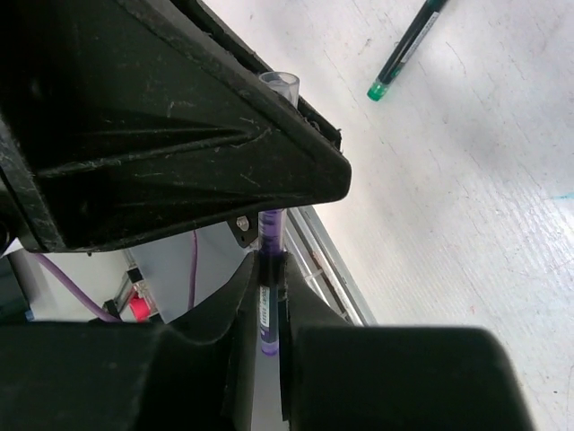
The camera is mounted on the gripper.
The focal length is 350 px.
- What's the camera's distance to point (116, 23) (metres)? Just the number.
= 0.069
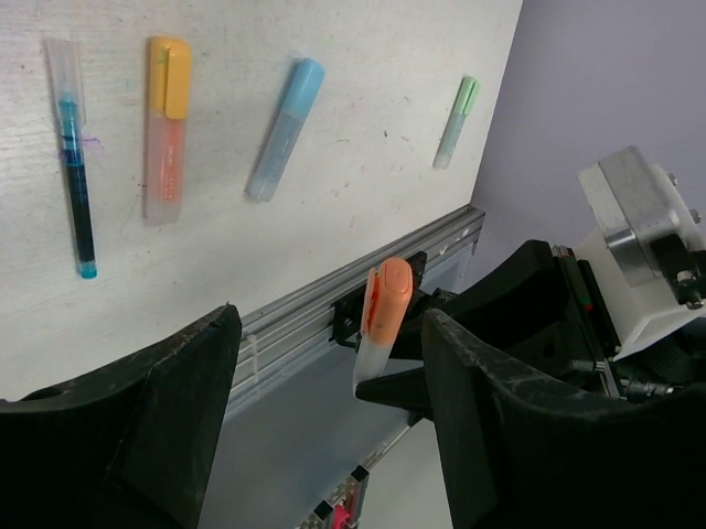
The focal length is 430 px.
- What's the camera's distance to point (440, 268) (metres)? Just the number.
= 0.763
